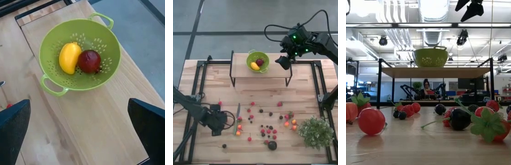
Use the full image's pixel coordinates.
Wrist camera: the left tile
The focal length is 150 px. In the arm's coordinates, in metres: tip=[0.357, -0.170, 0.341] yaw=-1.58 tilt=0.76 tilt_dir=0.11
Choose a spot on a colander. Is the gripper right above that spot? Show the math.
Colander: pixel (79, 54)
Spot straight below the gripper: (84, 130)
Gap right in the image: about -0.007 m
Gap up in the image: about 0.147 m
Image right, in the arm's axes = (cos(yaw), sin(yaw)) = (cos(-1.58), sin(-1.58)) = (-0.009, -1.000)
Image up, in the arm's axes = (-sin(yaw), cos(yaw)) = (1.000, -0.009)
Move = gap right * image right + gap up * image up = -0.007 * (-0.009, -1.000) + 0.147 * (1.000, -0.009) = (0.147, 0.006) m
New position = tip + move = (0.357, -0.170) + (0.147, 0.006) = (0.504, -0.164) m
Length of the move = sqrt(0.147^2 + 0.006^2) = 0.147 m
Lined up (within 0.02 m)? 0.147 >= 0.02, so no
